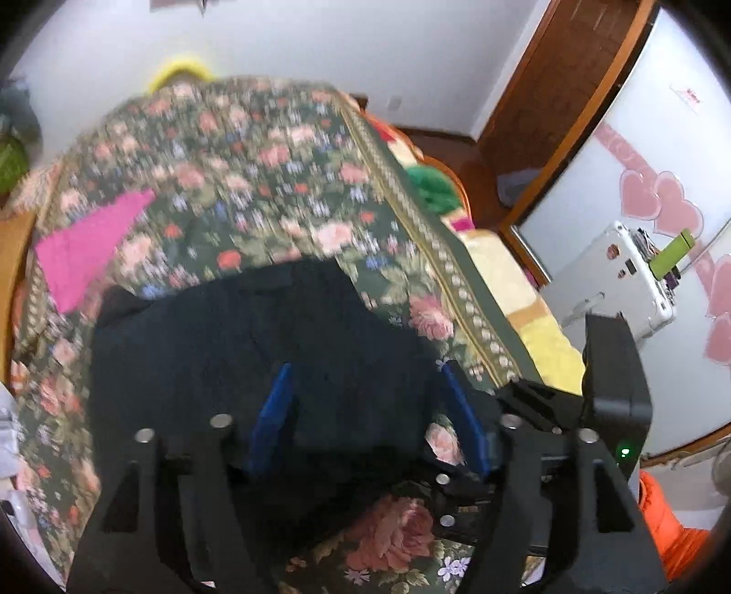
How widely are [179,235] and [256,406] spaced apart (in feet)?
0.971

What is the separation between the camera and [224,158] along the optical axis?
0.393 meters

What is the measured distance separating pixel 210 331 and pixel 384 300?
0.181 metres

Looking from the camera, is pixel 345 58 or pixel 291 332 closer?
pixel 291 332

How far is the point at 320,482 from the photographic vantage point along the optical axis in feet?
0.483

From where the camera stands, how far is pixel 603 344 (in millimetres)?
93

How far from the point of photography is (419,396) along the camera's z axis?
0.206 metres

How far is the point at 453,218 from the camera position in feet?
1.401

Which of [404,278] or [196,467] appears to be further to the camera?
[404,278]

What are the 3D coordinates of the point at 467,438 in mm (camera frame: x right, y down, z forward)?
(33, 48, 81)

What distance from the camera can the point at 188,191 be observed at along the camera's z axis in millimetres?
309

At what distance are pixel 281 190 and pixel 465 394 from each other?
0.401 metres

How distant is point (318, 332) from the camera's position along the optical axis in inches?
8.84

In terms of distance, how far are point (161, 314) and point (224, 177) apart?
25.2cm

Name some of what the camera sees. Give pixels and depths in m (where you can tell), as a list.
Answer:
- dark navy pants [256, 342]: 0.205 m
- floral bedspread [251, 173]: 0.400 m
- pink cloth [87, 246]

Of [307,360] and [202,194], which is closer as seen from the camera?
[307,360]

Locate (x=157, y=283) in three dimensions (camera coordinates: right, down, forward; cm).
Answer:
(-23.0, -1.3, 24.7)

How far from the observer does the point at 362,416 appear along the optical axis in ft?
0.607
